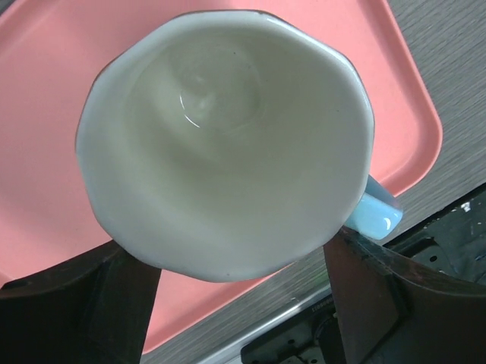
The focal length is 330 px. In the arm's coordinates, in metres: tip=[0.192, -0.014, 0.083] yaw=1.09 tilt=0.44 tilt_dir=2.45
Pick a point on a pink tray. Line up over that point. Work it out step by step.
Pink tray: at (13, 224)
Going straight down, the gripper lands at: (234, 163)
Offset right in the picture ≈ -0.147 m
Offset up in the picture ≈ -0.037 m
Picture right, in the arm's axes = (cos(yaw), sin(yaw)) = (cos(1.09), sin(1.09)) = (0.462, 0.887)
Picture up, in the arm's axes = (-sin(yaw), cos(yaw)) = (-0.887, 0.462)
Move = offset right × picture right + offset up × picture up = -0.147 × (0.462, 0.887) + (-0.037) × (-0.887, 0.462) = (-0.035, -0.147) m
Goal = tip + move = (0.192, -0.014) + (-0.035, -0.147) = (0.157, -0.161) m
Distance to move = √((-0.035)² + (-0.147)²) = 0.151 m
Lined up before moving (within 0.02 m)? 0.151 ≥ 0.02, so no
